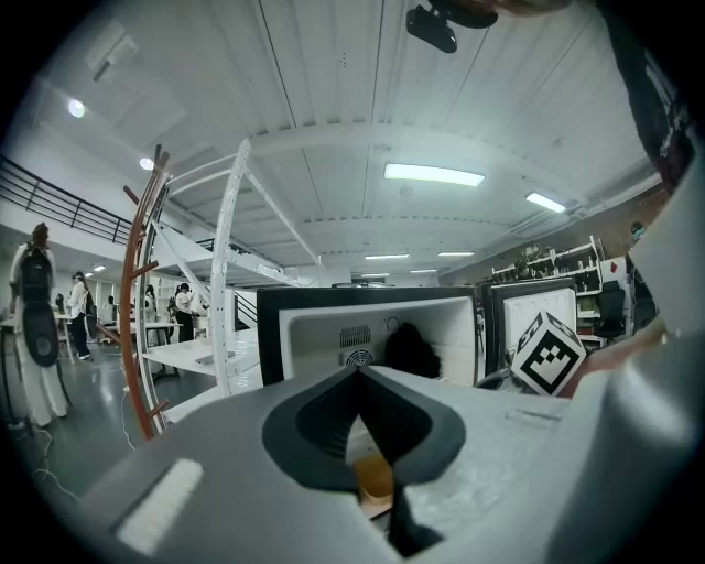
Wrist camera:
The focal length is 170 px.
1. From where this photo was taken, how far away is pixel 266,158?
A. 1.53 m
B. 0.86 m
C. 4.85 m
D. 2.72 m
A
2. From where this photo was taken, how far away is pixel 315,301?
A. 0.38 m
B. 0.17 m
B
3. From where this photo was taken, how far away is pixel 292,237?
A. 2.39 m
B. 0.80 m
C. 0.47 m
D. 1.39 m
D
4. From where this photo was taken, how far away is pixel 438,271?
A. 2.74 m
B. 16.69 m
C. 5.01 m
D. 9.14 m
C
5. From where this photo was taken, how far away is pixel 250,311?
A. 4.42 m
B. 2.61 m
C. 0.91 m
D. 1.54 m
A
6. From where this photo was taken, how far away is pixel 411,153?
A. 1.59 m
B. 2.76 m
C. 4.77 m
A
